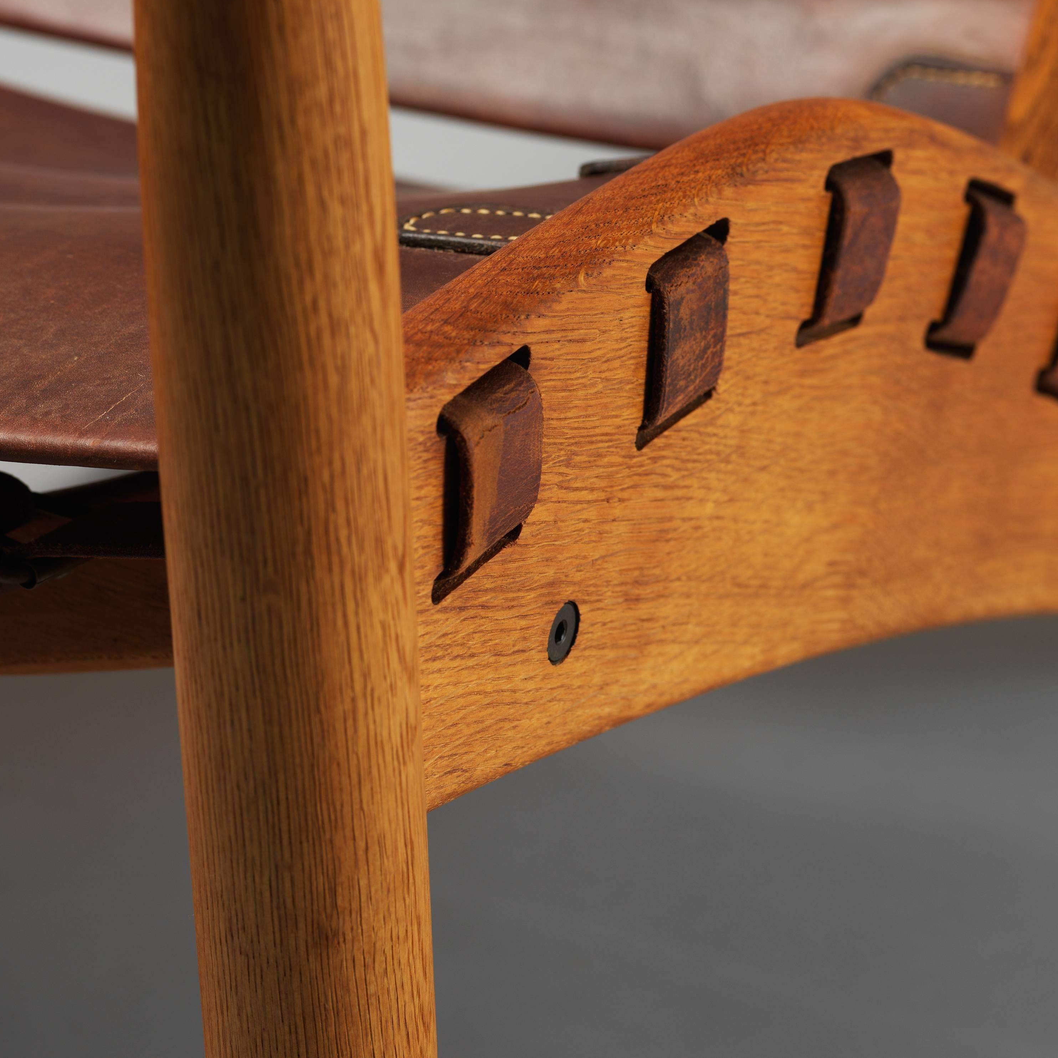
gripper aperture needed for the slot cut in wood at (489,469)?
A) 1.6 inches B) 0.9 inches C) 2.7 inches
B) 0.9 inches

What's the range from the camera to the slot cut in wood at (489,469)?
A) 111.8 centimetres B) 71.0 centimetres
B) 71.0 centimetres

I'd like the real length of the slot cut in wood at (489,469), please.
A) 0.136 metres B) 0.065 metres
B) 0.065 metres

